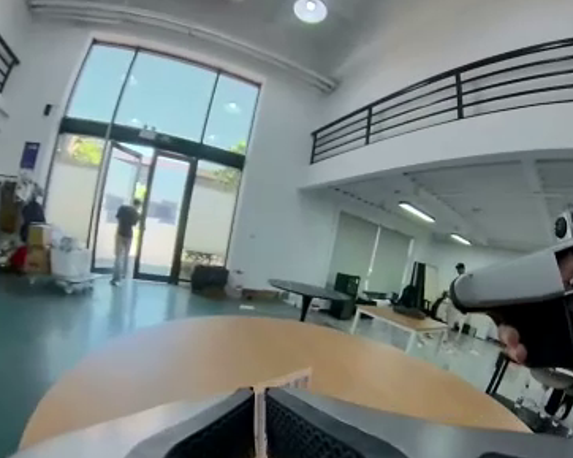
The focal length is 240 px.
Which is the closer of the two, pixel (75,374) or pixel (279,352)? Pixel (75,374) is nearer.
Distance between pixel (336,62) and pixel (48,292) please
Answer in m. Around 6.21 m, point to point.
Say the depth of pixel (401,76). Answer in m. Pixel (401,76) sits about 3.26 m away.
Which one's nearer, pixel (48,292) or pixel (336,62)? The nearer one is pixel (48,292).
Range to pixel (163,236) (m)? 3.82 m or so.
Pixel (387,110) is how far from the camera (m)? Looks like 3.36 m.
